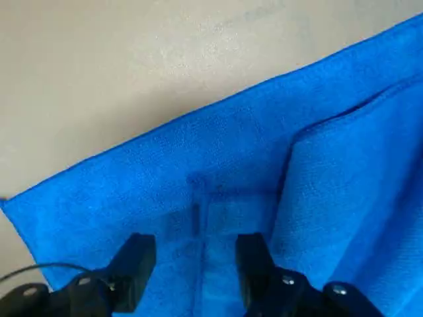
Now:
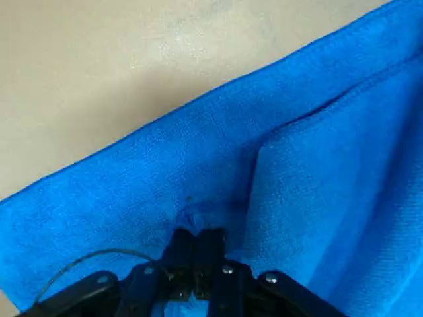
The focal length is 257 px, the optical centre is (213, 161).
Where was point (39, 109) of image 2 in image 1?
[90, 95]
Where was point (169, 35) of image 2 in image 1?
[215, 35]
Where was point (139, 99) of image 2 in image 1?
[183, 91]
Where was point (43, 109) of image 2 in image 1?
[94, 95]
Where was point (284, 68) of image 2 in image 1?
[318, 70]
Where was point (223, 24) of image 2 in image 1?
[265, 27]
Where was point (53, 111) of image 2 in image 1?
[103, 97]
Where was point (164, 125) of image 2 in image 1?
[204, 117]
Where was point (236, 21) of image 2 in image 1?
[278, 25]
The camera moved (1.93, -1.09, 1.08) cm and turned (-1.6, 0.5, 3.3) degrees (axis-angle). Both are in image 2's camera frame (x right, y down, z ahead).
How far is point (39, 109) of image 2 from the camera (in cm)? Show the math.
In image 1: (90, 95)
Lens distortion: small
Corrected for the turn = (90, 95) rotated by (1.6, -0.5, -3.3) degrees = (82, 94)
Parallax in x = 82 - 39 = 43 px
Pixels from centre = 82 - 213 = -131 px
Depth = (focal length · move right - pixels from centre · move ahead) / parallax = (257 · 1.93 - (-131) · 1.08) / 43 = (496.01 - (-141.48)) / 43 = 637.49 / 43 = 14.8 cm
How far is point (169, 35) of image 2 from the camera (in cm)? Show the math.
In image 1: (215, 35)
Lens distortion: small
Corrected for the turn = (215, 35) rotated by (1.6, -0.5, -3.3) degrees = (205, 26)
Parallax in x = 205 - 169 = 36 px
Pixels from centre = 205 - 213 = -8 px
Depth = (focal length · move right - pixels from centre · move ahead) / parallax = (257 · 1.93 - (-8) · 1.08) / 36 = (496.01 - (-8.64)) / 36 = 504.65 / 36 = 14.0 cm
